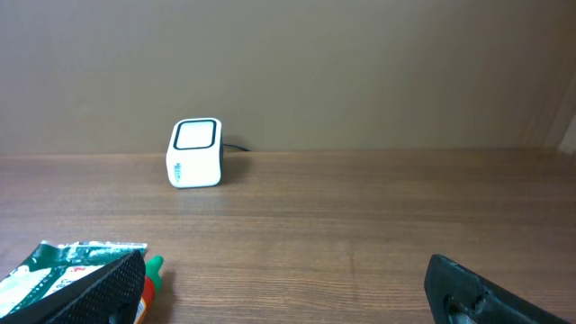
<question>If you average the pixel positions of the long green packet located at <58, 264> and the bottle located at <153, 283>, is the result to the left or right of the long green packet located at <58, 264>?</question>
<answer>right</answer>
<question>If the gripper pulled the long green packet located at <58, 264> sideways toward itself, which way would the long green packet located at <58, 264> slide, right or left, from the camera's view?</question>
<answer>right</answer>
